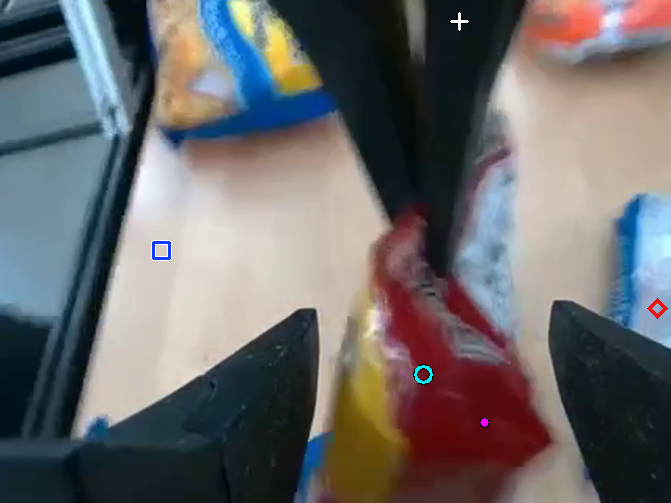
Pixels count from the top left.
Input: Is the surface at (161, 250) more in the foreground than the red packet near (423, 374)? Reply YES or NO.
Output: NO
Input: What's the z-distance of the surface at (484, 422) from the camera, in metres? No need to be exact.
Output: around 0.09 metres
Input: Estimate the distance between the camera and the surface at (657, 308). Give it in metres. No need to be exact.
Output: around 0.18 metres
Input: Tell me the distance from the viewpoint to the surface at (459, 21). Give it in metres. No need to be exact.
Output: around 0.09 metres
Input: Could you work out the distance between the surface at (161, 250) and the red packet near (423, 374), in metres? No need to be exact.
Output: around 0.26 metres
